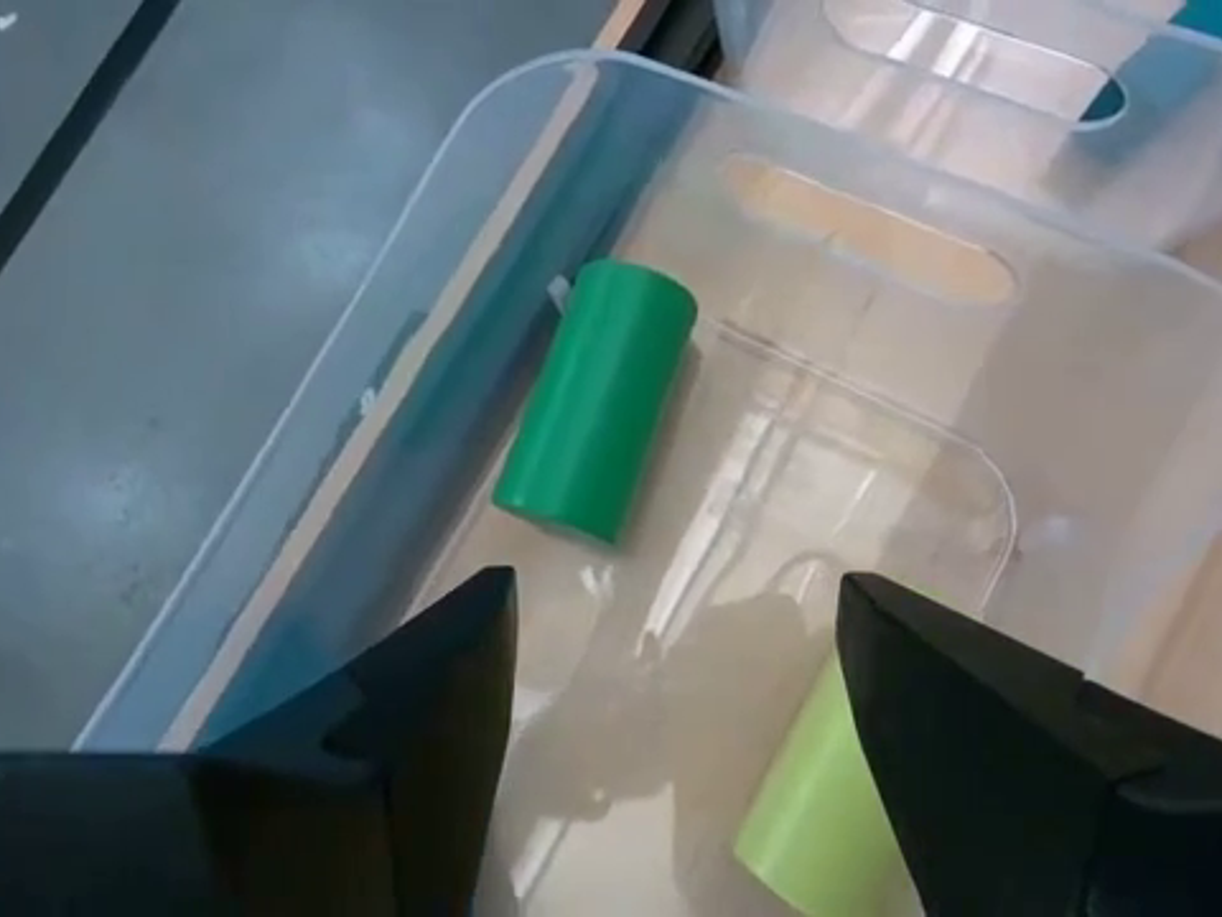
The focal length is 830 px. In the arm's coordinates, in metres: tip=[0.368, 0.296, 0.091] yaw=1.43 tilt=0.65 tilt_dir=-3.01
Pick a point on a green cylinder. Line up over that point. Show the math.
Green cylinder: at (596, 398)
Spot straight below the gripper: (705, 649)
Gap right in the picture ≈ -0.020 m
Gap up in the picture ≈ 0.055 m
Picture right, in the arm's axes = (cos(yaw), sin(yaw)) = (cos(1.43), sin(1.43)) = (0.140, 0.990)
Picture up, in the arm's axes = (-sin(yaw), cos(yaw)) = (-0.990, 0.140)
Move = gap right × picture right + gap up × picture up = -0.020 × (0.140, 0.990) + 0.055 × (-0.990, 0.140) = (-0.057, -0.012) m
New position = tip + move = (0.368, 0.296) + (-0.057, -0.012) = (0.311, 0.284) m
Distance to move = √((-0.057)² + (-0.012)²) = 0.058 m
Lined up already (within 0.02 m)? 0.058 ≥ 0.02, so no
